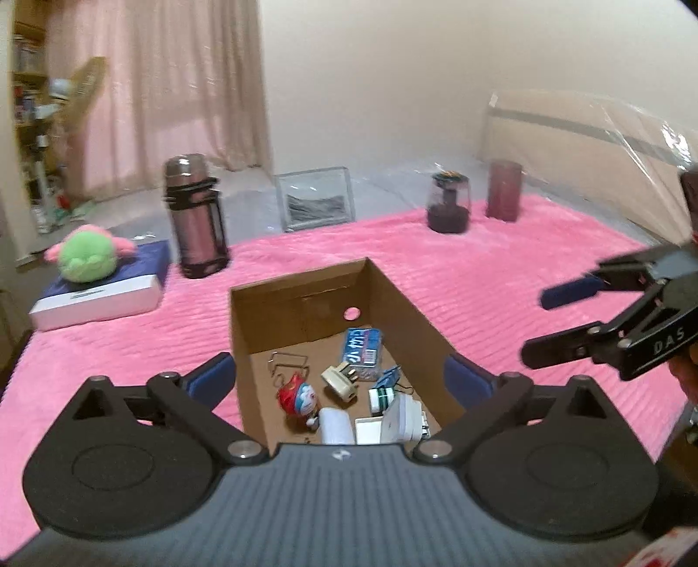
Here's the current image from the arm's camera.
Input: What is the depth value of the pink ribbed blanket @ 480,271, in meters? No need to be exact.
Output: 0.66 m
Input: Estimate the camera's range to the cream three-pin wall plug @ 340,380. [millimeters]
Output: 395 mm
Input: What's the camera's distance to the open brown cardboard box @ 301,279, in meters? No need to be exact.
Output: 0.46 m
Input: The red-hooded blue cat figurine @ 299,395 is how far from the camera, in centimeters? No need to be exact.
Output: 35 cm
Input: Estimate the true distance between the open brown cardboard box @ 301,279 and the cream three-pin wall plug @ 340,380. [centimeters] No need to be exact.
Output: 15 cm
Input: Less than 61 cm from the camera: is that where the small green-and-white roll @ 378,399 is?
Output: Yes
